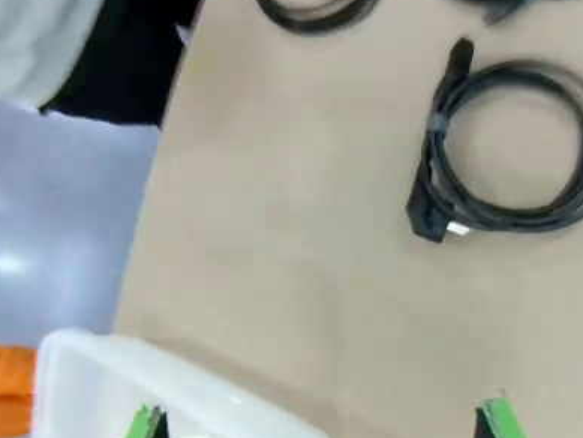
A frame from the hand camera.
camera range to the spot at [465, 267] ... 443mm.
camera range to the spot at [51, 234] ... 2145mm.
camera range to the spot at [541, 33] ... 420mm.
